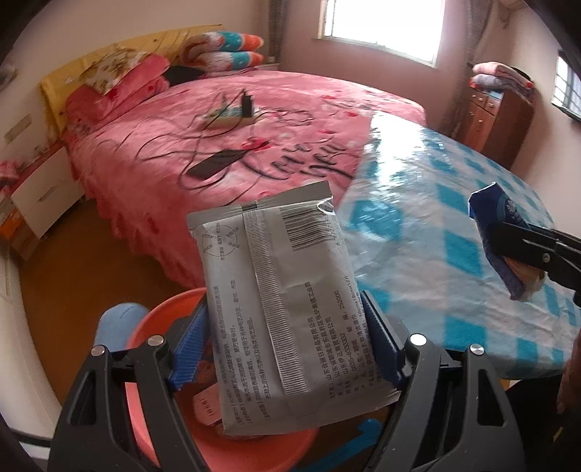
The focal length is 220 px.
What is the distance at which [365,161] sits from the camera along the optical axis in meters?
0.327

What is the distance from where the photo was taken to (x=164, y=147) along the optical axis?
52.6 cm

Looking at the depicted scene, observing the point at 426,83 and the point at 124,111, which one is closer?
the point at 124,111

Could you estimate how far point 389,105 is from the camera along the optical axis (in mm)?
945

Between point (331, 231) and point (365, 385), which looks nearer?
point (365, 385)

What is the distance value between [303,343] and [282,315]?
16 millimetres

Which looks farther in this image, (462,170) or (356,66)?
(356,66)

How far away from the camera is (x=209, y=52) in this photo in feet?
4.283

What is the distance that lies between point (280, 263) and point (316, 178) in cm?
34.5

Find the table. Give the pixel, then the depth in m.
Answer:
[453,232], 0.212 m

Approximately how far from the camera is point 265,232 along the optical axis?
0.402 feet

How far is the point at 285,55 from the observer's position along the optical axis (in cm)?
224.0

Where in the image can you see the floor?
[84,261]

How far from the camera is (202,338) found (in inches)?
3.52

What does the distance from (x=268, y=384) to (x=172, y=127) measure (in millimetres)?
827

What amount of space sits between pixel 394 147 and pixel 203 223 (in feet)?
1.222

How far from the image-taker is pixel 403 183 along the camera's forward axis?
0.269 meters

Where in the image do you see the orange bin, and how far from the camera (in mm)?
(153,327), 201 mm

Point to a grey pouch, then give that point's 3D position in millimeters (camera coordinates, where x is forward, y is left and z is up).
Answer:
[280,301], at (102, 3, -31)

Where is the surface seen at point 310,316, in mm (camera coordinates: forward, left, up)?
(98, -11, -37)

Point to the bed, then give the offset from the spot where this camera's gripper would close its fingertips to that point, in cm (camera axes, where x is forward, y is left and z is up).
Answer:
(254, 134), offset (45.0, 9.2, 32.5)

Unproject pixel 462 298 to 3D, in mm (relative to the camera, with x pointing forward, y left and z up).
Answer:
(154, -164, -58)
